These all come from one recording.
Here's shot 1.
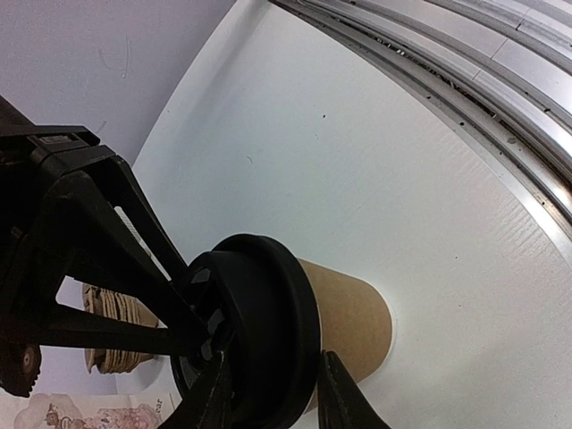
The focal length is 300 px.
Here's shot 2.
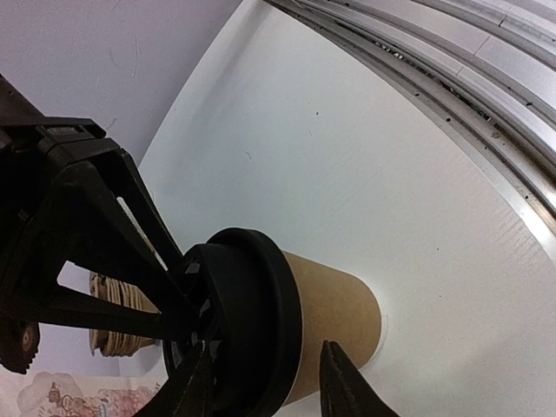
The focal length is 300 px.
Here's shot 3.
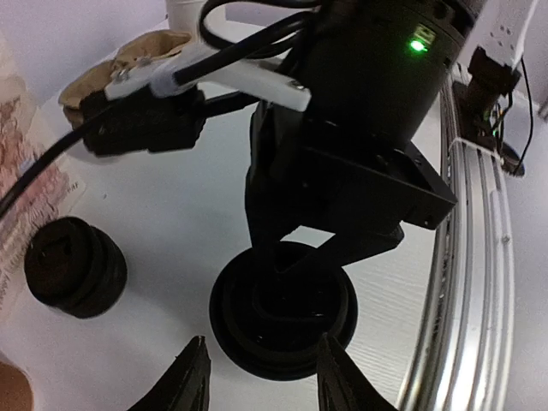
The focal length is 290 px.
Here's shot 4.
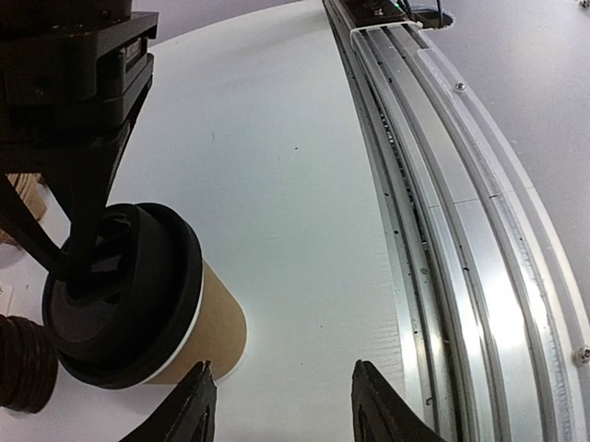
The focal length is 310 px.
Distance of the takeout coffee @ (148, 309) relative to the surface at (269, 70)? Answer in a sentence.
A straight line from the surface at (269, 70) to the takeout coffee @ (148, 309) would be 34.5 cm long.

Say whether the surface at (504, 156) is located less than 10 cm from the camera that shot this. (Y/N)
N

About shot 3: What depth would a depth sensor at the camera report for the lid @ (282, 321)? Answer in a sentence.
The camera sees the lid @ (282, 321) at a depth of 14.5 cm.

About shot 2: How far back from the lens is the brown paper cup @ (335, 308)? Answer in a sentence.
By my estimate, the brown paper cup @ (335, 308) is 12.3 cm from the camera.

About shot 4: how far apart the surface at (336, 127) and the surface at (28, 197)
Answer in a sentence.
distance from the surface at (336, 127) to the surface at (28, 197) is roughly 36.7 cm

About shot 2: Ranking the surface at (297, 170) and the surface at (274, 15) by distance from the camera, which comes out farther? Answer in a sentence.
Of the pair the surface at (297, 170) and the surface at (274, 15), the one farther out is the surface at (274, 15).

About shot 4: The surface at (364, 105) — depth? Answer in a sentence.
The picture puts the surface at (364, 105) at a depth of 29.4 cm.

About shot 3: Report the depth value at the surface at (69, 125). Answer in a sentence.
Looking through the camera, the surface at (69, 125) is about 40.5 cm away.

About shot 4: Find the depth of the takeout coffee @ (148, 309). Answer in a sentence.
The takeout coffee @ (148, 309) has a depth from the camera of 9.9 cm.

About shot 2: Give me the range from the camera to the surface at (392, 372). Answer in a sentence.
Looking through the camera, the surface at (392, 372) is about 14.2 cm away.

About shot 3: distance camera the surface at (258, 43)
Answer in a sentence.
Along the camera's viewing axis, the surface at (258, 43) is 8.0 cm out.

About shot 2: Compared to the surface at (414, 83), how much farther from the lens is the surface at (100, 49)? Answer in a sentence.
The depth offset of the surface at (100, 49) relative to the surface at (414, 83) is 32.4 cm.

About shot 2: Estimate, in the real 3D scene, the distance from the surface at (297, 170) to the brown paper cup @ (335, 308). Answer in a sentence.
The surface at (297, 170) and the brown paper cup @ (335, 308) sit about 14.8 cm from each other.

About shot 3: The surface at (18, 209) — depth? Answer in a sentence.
The distance between the camera and the surface at (18, 209) comes out to 22.7 cm.

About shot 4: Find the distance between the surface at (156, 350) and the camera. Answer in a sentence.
From the lens, the surface at (156, 350) is about 9.6 cm away.

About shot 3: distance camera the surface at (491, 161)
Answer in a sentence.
Along the camera's viewing axis, the surface at (491, 161) is 36.6 cm out.

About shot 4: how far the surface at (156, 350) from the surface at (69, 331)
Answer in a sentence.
As the crow flies, the surface at (156, 350) to the surface at (69, 331) is 4.0 cm.

